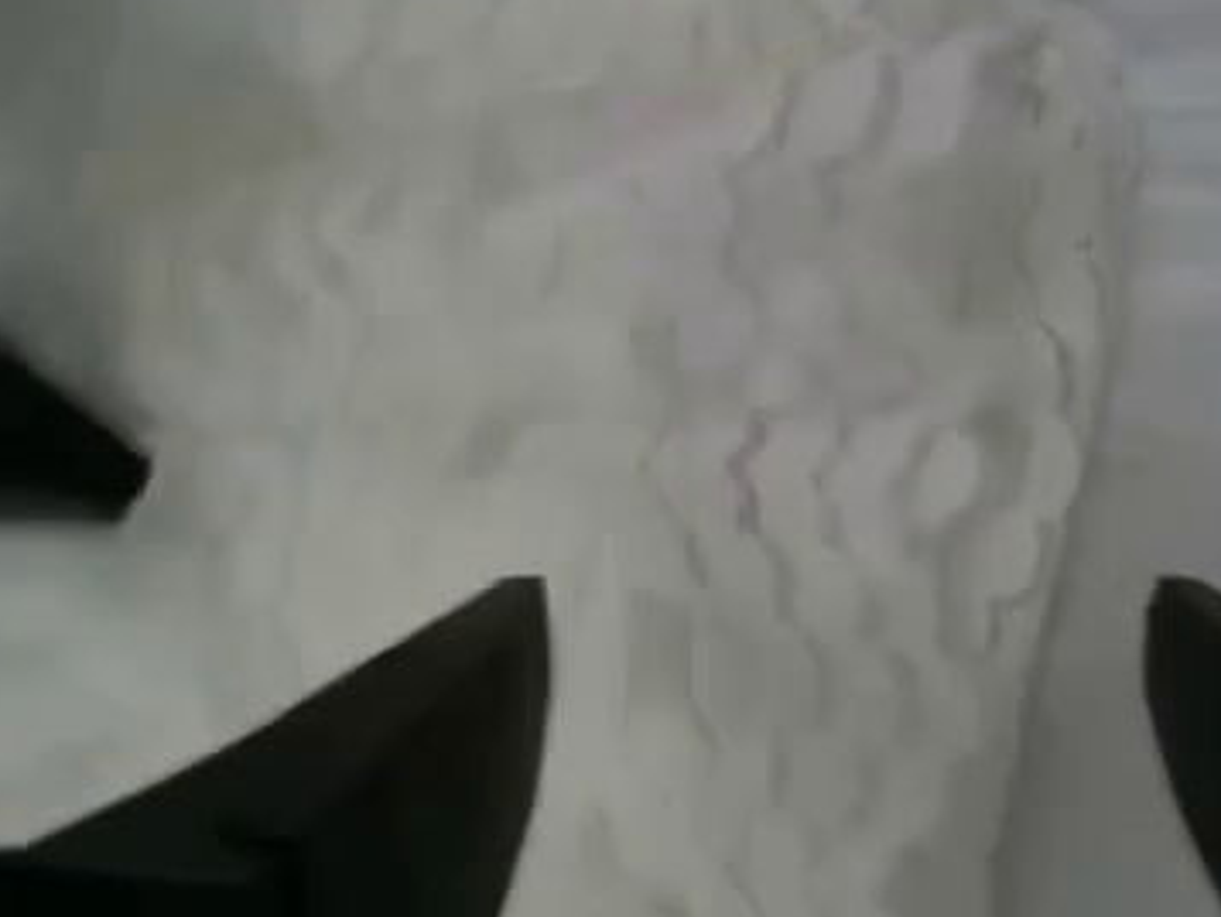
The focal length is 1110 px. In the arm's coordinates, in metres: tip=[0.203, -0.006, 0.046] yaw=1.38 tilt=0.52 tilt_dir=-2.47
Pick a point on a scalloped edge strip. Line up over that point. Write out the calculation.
Scalloped edge strip: at (911, 405)
Going straight down, the gripper lands at: (958, 566)
Gap right in the image ~ -0.006 m
Gap up in the image ~ 0.022 m
Image right, in the arm's axes = (cos(yaw), sin(yaw)) = (cos(1.38), sin(1.38)) = (0.190, 0.982)
Image up, in the arm's axes = (-sin(yaw), cos(yaw)) = (-0.982, 0.190)
Move = gap right * image right + gap up * image up = -0.006 * (0.190, 0.982) + 0.022 * (-0.982, 0.190) = (-0.023, -0.002) m
New position = tip + move = (0.203, -0.006) + (-0.023, -0.002) = (0.180, -0.008) m
Length of the move = sqrt((-0.023)**2 + (-0.002)**2) = 0.023 m
Already lined up (within 0.02 m)? 0.023 >= 0.02, so no
